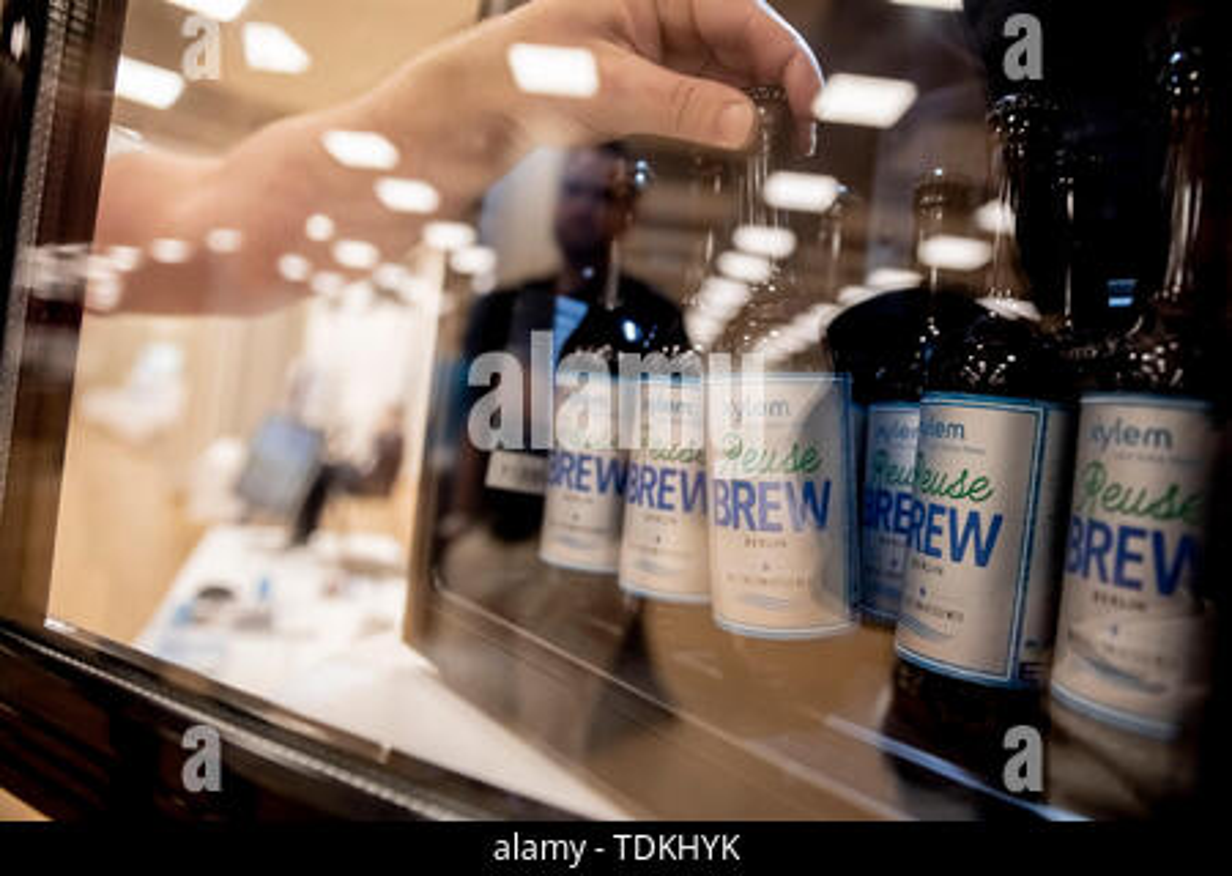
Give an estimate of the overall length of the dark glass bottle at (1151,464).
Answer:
8.7 inches
